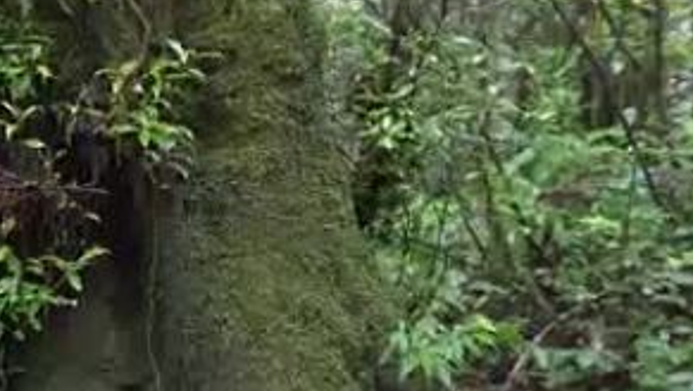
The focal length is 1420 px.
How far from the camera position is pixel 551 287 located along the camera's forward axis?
6.07 meters

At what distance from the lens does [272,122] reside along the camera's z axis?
4.60m

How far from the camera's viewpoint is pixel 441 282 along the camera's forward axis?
536 centimetres

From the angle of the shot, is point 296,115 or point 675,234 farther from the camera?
point 675,234

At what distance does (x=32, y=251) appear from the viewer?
426 centimetres

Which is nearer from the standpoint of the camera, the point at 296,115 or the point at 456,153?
the point at 296,115

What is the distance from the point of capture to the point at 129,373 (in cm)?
441

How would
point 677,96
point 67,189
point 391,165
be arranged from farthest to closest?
point 677,96 → point 391,165 → point 67,189

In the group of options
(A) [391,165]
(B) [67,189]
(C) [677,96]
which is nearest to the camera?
(B) [67,189]

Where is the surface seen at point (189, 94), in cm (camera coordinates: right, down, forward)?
(-50, -32, 449)

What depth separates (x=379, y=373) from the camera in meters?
4.51

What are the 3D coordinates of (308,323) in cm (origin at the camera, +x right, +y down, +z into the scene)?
(-12, 40, 442)

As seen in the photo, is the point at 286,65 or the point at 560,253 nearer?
the point at 286,65

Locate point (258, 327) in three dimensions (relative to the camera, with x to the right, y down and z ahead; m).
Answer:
(-0.27, 0.41, 4.39)

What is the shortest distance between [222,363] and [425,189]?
147cm

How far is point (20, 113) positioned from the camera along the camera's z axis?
4.19m

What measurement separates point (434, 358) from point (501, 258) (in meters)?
1.88

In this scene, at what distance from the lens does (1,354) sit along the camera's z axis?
4.46 m

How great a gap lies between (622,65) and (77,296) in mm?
3891

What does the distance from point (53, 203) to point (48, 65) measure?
0.46m

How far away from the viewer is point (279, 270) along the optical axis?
4.48 meters

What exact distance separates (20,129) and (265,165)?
2.61ft

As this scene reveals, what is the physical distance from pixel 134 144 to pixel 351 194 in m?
0.94
